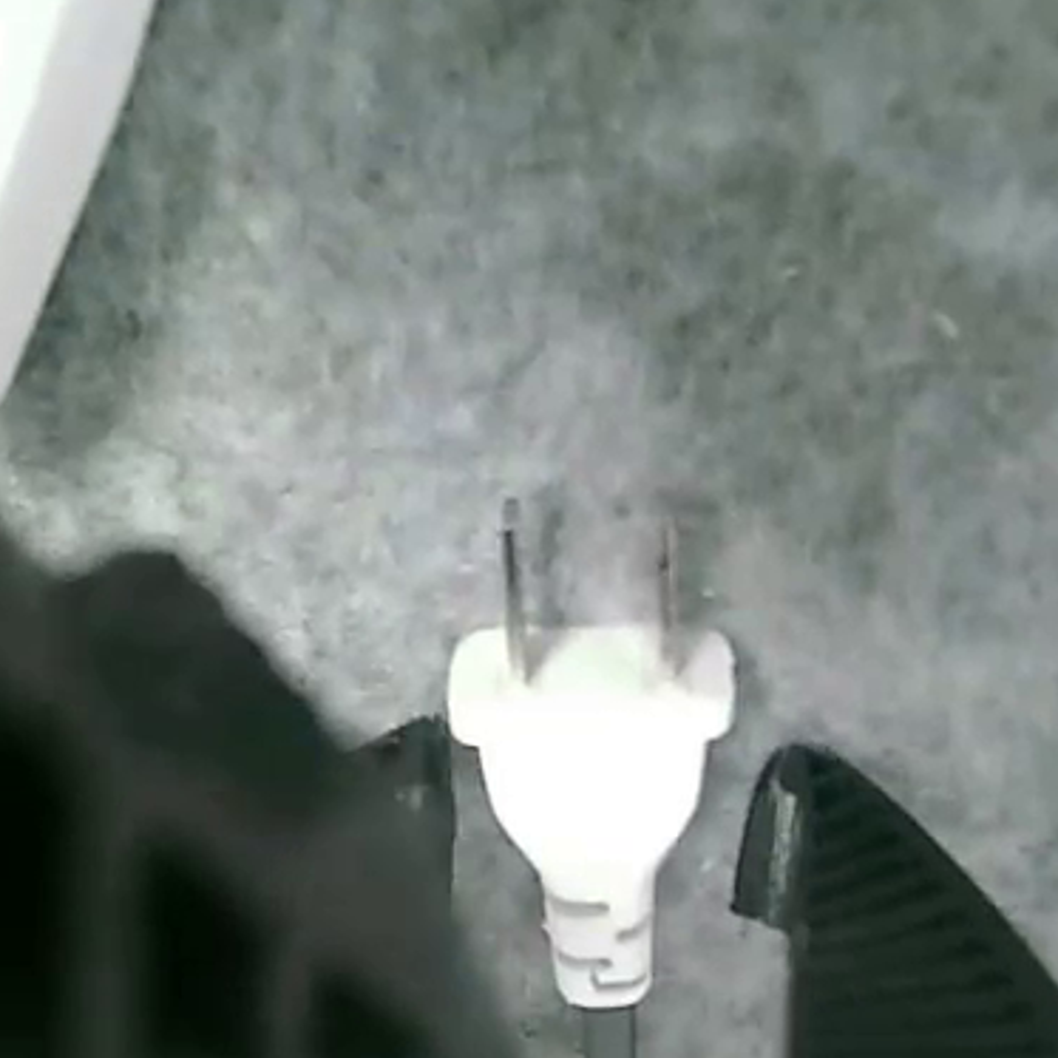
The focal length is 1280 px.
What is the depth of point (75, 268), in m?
0.111
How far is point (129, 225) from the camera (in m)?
0.109
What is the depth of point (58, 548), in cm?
12.0
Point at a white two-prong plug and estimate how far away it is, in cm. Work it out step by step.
Location: (588, 721)
Edge pixels: (450, 717), (699, 793)
Size in pixels = sqrt((699 - 450)^2 + (793 - 717)^2) = 260 px
True size ≈ 2.4 cm
Depth = focal length * true size / size in pixels = 1280 * 2.4 / 260 = 11.8 cm
